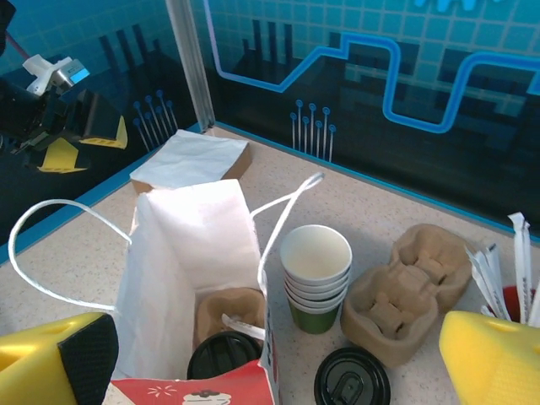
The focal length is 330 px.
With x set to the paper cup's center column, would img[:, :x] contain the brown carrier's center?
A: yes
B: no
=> B
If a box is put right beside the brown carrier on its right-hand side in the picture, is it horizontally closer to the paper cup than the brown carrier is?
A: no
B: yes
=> A
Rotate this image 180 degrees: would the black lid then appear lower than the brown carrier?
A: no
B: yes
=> A
